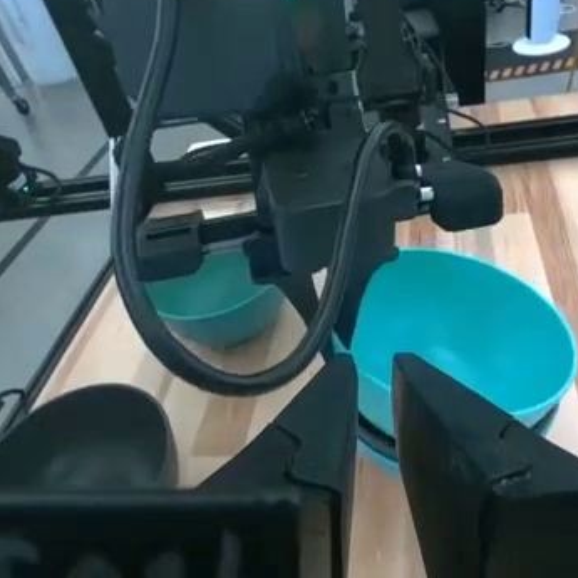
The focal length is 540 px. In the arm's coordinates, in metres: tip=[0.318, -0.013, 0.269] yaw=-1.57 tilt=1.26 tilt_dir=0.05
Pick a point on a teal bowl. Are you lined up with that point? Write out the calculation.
Teal bowl: pixel (230, 315)
Where the gripper would land if lowered straight down: below the image
Error right in the image ≈ -0.124 m
Error up in the image ≈ 0.271 m
Image right, in the arm's axes = (cos(yaw), sin(yaw)) = (cos(-1.57), sin(-1.57)) = (0.001, -1.000)
Image up, in the arm's axes = (-sin(yaw), cos(yaw)) = (1.000, 0.001)
Move = error right × image right + error up × image up = -0.124 × (0.001, -1.000) + 0.271 × (1.000, 0.001) = (0.271, 0.124) m
Target = tip + move = (0.318, -0.013) + (0.271, 0.124) = (0.589, 0.111) m
Distance to move = √(0.271² + 0.124²) = 0.298 m
Lined up (within 0.02 m)? 0.298 ≥ 0.02, so no
